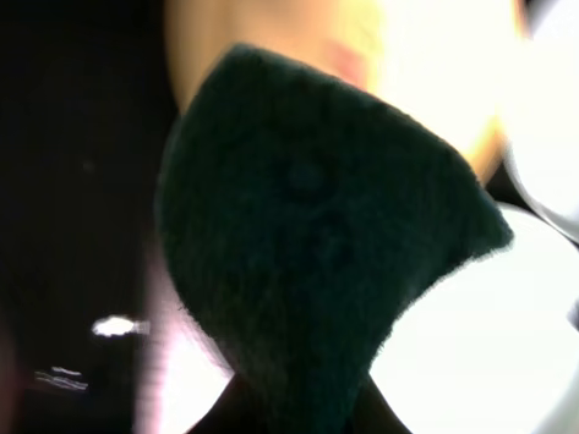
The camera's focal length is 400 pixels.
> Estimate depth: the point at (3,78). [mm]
Approximately 186 mm.
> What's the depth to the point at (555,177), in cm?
That's 25.6 cm.
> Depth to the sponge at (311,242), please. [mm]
It's about 56 mm away.
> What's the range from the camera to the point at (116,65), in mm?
I'd say 196 mm.
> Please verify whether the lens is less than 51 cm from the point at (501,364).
Yes
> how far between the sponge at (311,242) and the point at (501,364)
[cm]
roughly 26.9 cm
